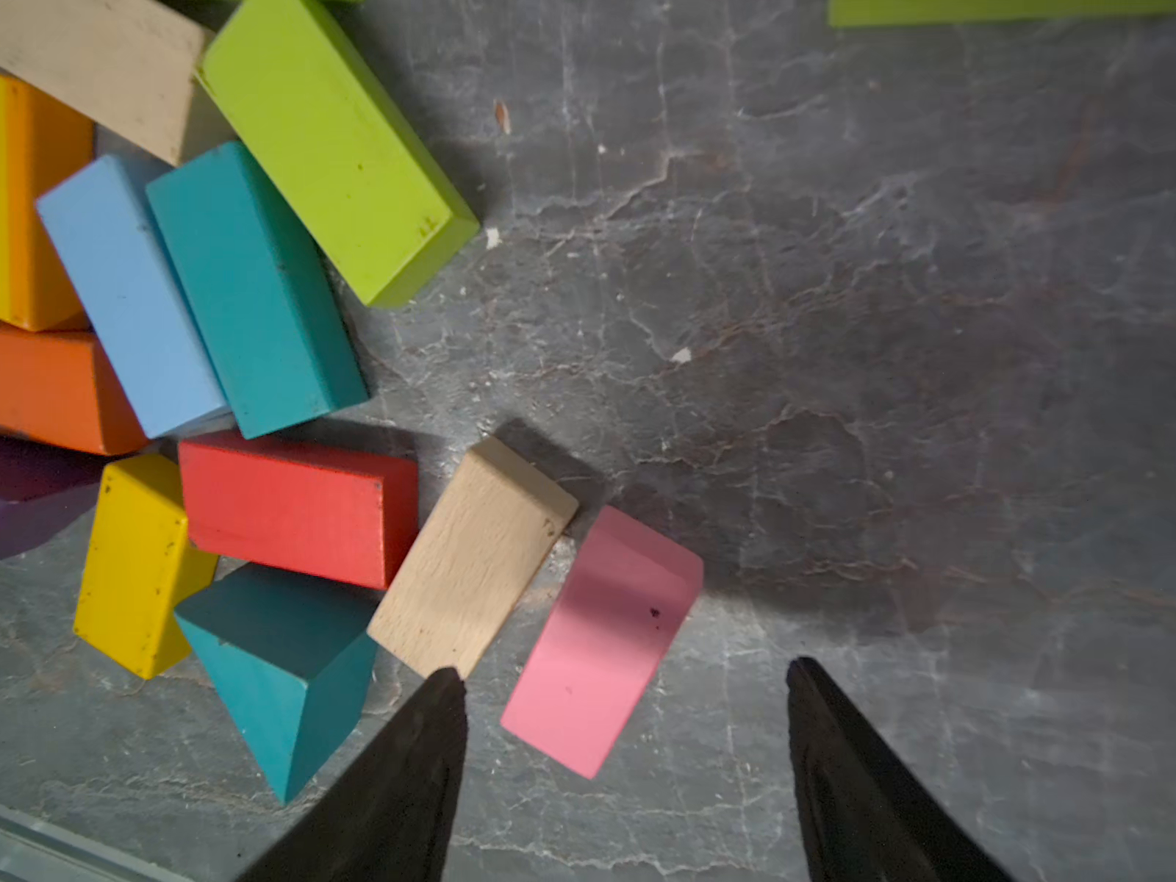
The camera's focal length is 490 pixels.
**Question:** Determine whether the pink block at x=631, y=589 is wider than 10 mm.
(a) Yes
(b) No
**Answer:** (a) Yes

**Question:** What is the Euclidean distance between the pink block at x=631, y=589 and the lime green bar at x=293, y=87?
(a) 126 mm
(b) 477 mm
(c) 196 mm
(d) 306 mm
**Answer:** (a) 126 mm

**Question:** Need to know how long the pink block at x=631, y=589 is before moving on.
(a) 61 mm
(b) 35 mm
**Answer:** (a) 61 mm

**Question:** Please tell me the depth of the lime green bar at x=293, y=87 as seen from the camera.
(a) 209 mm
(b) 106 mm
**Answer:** (b) 106 mm

